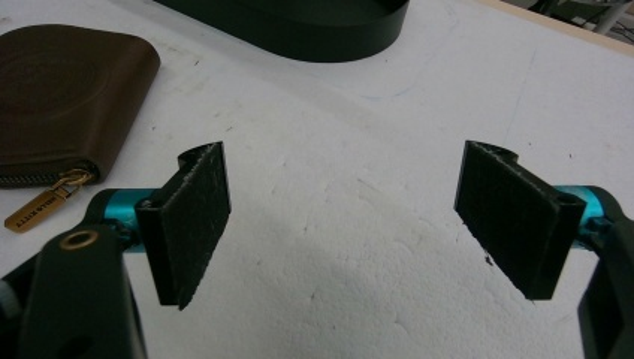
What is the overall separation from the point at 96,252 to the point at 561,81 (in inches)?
12.51

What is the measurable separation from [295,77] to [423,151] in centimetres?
10.3

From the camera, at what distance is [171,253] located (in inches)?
2.80

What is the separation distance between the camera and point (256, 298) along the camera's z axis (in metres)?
0.139

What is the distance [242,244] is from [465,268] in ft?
0.351

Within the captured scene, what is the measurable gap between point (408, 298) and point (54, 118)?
18.7 centimetres

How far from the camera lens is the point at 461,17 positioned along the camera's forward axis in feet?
0.999

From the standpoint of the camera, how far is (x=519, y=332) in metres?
0.139

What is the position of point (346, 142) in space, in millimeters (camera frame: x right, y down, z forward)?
(18, -22, 197)

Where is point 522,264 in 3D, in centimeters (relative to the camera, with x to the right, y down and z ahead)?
(5.2, 2.1, 8.2)

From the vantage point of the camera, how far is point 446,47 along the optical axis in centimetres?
27.1

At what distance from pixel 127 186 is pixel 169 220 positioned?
11.7 centimetres

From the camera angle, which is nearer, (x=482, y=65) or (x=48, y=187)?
(x=48, y=187)

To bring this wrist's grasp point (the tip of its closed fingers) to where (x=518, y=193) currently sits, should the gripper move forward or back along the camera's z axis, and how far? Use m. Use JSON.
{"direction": "back", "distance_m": 0.030}

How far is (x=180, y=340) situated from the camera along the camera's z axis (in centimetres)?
12.8

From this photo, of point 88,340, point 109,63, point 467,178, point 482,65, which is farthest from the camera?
point 482,65

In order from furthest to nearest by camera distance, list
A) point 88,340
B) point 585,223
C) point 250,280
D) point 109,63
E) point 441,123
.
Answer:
1. point 441,123
2. point 109,63
3. point 250,280
4. point 585,223
5. point 88,340

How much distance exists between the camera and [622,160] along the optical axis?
20.7 cm

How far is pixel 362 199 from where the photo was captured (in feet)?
0.570

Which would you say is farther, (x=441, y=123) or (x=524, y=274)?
(x=441, y=123)

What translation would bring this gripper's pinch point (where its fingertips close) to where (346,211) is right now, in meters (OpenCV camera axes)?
(0.007, 0.010, 0.056)

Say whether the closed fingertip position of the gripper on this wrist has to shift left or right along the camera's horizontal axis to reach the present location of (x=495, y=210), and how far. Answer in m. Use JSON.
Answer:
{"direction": "right", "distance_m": 0.042}

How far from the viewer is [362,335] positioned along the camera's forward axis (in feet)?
0.439

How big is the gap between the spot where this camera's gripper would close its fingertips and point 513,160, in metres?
0.053

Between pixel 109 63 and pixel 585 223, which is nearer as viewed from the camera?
pixel 585 223

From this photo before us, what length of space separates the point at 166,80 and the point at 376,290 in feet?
0.617

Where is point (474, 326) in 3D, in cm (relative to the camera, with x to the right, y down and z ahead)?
(6.8, 6.4, 13.9)
